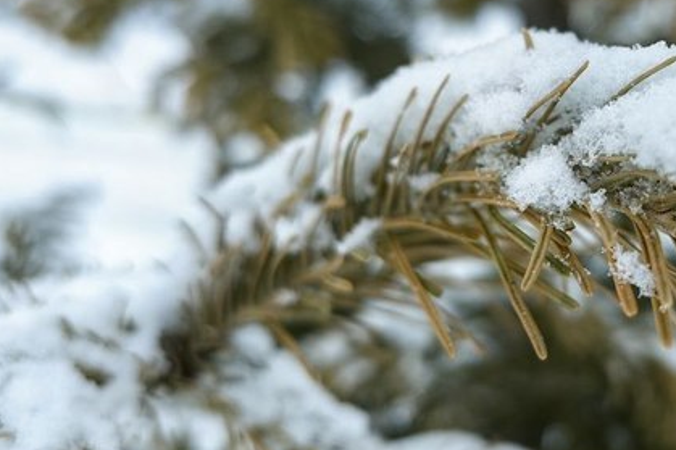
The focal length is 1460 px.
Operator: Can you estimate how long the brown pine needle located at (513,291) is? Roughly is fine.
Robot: About 0.02 metres
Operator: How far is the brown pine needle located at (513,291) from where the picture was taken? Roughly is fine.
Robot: About 0.19 metres
